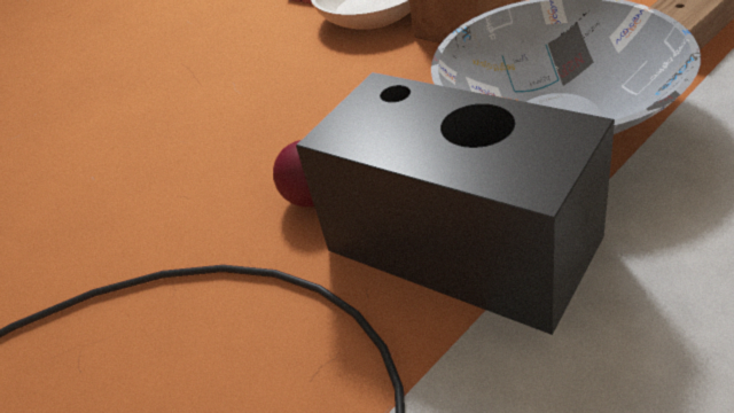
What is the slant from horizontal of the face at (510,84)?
About 40 deg
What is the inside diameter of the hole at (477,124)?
About 3.0 centimeters
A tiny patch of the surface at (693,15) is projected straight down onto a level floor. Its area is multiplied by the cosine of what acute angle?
About 0 deg
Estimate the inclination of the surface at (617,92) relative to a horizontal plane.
About 40 deg
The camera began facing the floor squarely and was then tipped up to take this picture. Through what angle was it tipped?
About 49 deg
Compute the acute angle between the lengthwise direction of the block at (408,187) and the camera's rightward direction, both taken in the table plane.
About 34 deg
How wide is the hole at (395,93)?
About 1.4 centimeters
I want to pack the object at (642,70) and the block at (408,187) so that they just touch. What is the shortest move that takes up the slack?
About 1.0 centimeters
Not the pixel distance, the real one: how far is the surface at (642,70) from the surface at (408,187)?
About 17.1 centimeters
